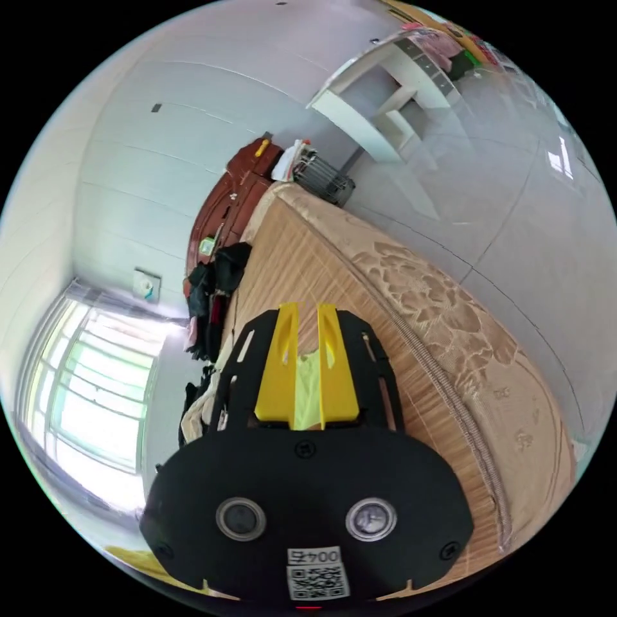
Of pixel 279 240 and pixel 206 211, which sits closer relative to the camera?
pixel 279 240

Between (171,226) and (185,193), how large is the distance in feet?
1.405

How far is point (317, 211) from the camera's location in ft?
1.686

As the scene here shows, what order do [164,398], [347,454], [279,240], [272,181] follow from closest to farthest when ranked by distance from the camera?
1. [347,454]
2. [279,240]
3. [272,181]
4. [164,398]

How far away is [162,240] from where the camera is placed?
5.448 ft

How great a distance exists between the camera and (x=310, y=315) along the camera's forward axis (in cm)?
35.0

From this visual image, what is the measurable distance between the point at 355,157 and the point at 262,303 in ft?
6.494

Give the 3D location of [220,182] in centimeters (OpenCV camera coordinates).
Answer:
(-89.5, -129.9, 138.3)

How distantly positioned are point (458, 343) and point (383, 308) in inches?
3.96

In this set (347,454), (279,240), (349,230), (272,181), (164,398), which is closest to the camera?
(347,454)

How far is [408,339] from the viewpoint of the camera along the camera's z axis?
176mm

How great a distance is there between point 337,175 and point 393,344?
1723 millimetres

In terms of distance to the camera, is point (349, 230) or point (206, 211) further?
point (206, 211)

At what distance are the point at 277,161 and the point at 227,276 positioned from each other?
1.151 m

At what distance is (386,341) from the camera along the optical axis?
0.653ft

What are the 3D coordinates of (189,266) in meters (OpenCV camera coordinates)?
(-1.470, -0.582, 1.879)

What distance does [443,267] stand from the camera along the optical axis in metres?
0.666

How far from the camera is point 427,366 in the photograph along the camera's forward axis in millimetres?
150

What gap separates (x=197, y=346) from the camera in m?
1.286

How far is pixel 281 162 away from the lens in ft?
4.062

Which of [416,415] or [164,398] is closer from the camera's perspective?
[416,415]

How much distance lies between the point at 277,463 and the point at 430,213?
1128 millimetres

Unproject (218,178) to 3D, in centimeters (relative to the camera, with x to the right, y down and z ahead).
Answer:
(-95.4, -141.1, 142.6)
